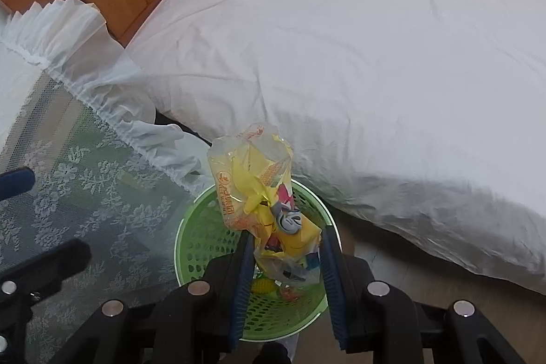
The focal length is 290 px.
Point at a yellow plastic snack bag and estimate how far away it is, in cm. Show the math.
Location: (251, 162)
Edge pixels: (225, 224), (294, 200)
Size in the image = sqrt((294 - 225)**2 + (224 - 200)**2) = 73 px
True size ~ 3.0 cm
Depth = focal length * true size / size in the image = 290 * 3.0 / 73 = 11.9 cm
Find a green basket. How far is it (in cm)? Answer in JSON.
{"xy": [202, 238], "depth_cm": 49.6}
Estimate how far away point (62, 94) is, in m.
0.259
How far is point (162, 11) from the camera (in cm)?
70.0
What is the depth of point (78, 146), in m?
0.301
